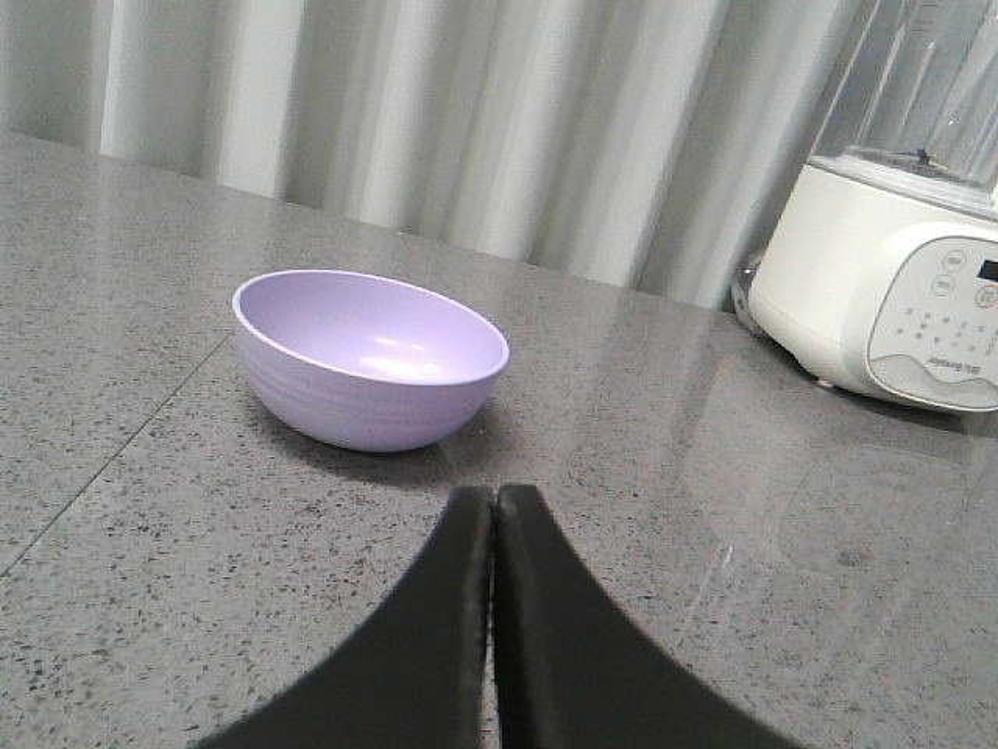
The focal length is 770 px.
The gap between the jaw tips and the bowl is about 21.5 centimeters.
